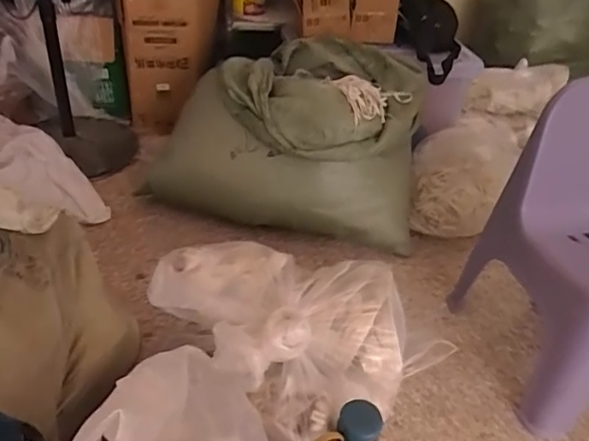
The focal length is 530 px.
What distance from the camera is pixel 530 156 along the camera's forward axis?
100.8cm

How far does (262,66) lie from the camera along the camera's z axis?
1.244m

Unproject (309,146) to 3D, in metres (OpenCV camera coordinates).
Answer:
(0.036, -0.173, 1.245)

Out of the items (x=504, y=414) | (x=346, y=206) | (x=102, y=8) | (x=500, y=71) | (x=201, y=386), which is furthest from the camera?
(x=500, y=71)

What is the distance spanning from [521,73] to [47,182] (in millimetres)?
1454

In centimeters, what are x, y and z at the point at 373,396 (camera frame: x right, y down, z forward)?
(13.2, 29.7, 89.4)

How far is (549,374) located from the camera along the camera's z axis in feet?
3.120

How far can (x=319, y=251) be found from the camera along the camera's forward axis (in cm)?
135.4

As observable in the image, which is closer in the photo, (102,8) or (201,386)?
(201,386)

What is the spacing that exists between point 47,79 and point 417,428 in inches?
62.80

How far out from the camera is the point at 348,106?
1.220 m

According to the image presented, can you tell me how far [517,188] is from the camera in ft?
3.387

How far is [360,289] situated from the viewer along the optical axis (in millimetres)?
929

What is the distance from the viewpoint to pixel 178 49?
1527 mm

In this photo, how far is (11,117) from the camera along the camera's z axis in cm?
168.6

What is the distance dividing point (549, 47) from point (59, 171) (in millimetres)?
1576

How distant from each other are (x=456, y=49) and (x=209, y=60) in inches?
27.84

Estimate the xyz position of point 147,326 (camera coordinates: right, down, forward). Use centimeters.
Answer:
(-31.4, 22.6, 114.8)

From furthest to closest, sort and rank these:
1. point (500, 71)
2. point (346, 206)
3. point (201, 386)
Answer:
point (500, 71) > point (346, 206) > point (201, 386)

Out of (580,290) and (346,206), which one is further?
(346,206)

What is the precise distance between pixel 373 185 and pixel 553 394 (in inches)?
22.70

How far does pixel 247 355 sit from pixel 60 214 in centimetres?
38.9
